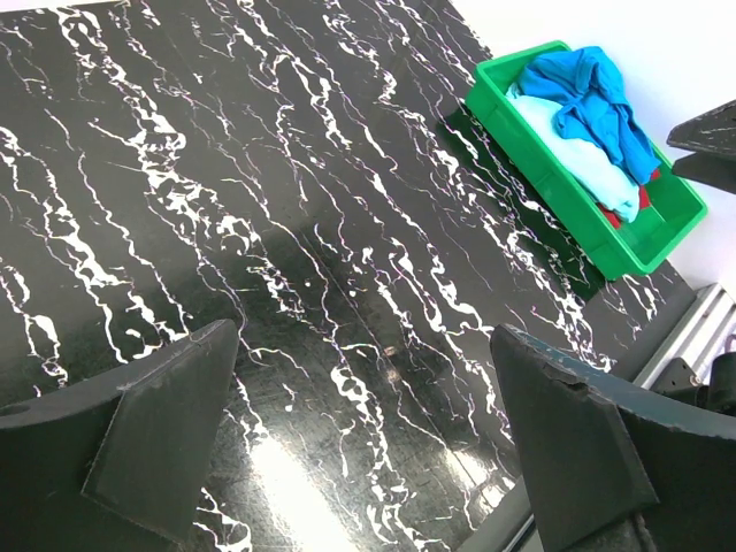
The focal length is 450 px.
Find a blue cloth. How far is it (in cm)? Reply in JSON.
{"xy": [579, 79], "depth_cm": 65.8}
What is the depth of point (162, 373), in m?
0.099
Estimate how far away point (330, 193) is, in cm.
52.1
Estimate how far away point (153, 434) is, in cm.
9.5
